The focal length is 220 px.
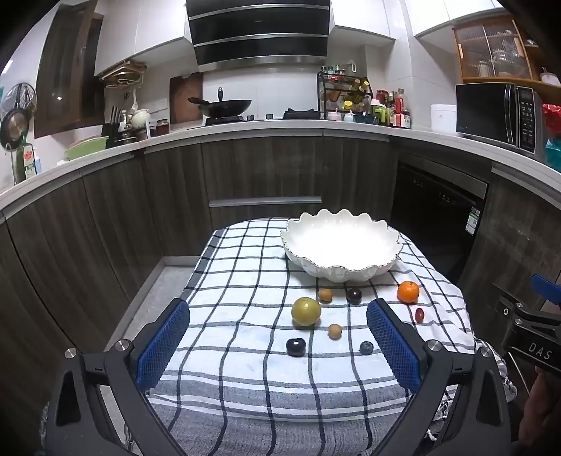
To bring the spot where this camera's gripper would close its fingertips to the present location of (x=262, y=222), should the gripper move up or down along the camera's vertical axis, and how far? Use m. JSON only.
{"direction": "up", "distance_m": 0.090}

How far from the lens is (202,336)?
31.1cm

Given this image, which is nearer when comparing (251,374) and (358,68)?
(251,374)

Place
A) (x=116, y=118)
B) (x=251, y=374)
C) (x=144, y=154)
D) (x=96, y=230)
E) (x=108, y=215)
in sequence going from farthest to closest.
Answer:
(x=116, y=118)
(x=144, y=154)
(x=108, y=215)
(x=96, y=230)
(x=251, y=374)

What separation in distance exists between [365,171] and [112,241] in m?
1.269

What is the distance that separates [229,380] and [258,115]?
1.535 meters

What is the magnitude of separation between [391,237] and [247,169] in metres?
0.756

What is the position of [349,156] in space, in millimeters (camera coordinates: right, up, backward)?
(352, 411, -966)

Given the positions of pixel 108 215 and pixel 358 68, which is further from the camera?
pixel 358 68

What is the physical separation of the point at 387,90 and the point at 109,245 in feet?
6.063

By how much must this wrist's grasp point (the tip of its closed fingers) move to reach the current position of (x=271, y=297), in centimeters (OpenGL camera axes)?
(-1.3, -7.7, -26.9)

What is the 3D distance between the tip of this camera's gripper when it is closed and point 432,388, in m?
0.102

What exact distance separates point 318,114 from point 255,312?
1.073 metres

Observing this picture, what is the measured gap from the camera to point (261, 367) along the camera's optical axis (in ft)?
0.871

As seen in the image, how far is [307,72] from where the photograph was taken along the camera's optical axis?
1.172 metres

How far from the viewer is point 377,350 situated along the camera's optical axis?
0.897ft

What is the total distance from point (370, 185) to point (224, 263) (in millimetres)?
887

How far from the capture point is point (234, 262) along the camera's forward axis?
19.77 inches

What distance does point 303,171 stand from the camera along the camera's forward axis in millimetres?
1007

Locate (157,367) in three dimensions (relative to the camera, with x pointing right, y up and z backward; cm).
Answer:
(-4.9, -5.2, -6.5)

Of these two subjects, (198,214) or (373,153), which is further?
(198,214)

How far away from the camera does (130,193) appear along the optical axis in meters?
0.884

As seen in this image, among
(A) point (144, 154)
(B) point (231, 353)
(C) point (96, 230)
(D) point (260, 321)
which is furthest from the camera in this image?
(A) point (144, 154)

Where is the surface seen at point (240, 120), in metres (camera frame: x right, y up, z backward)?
(-0.209, 0.663, -1.051)

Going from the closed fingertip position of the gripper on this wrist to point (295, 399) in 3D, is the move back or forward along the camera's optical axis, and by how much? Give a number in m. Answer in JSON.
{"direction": "forward", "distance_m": 0.088}

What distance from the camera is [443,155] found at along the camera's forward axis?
57.9 centimetres

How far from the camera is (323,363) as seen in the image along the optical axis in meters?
0.265
